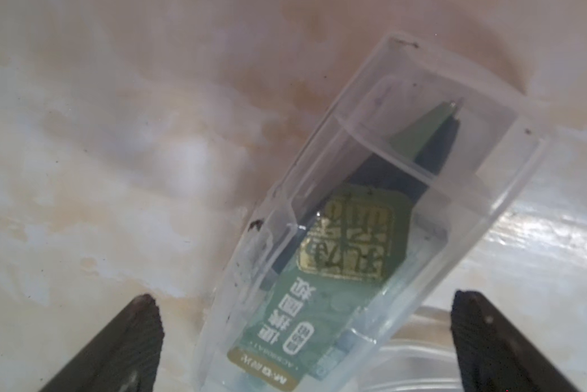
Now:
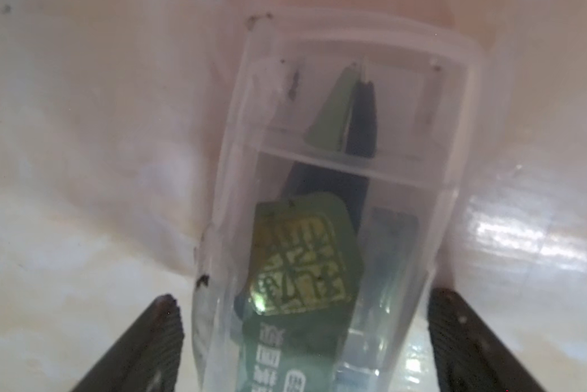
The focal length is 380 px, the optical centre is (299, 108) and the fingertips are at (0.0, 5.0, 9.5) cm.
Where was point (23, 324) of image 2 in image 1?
[82, 218]
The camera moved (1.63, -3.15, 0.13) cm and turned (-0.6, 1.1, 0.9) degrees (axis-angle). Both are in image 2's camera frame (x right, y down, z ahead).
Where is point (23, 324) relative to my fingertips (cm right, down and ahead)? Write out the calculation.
Same point in image 1: (82, 218)
Lens distortion: small
Corrected for the turn = (82, 218) rotated by (0.6, -1.1, -0.9) degrees = (75, 218)
Shift in y = 218 - 324 = -106 px
Pixels from centre = 218 - 108 = 110 px
Depth = (focal length * move down - pixels from centre * move ahead) / shift = (380 * (-3.15) - 110 * 0.13) / (-106) = (-1197 - 14.3) / (-106) = -1211.3 / (-106) = 11.4 cm
Right of the camera: about -8.3 cm
Down from the camera: about 6.1 cm
From the fingertips = (right, down, depth) - fingertips = (-8.3, 6.1, 11.4) - (0.0, 5.0, 9.5) = (-8.3, 1.1, 1.9) cm
Would the fingertips close on that exact spot? no
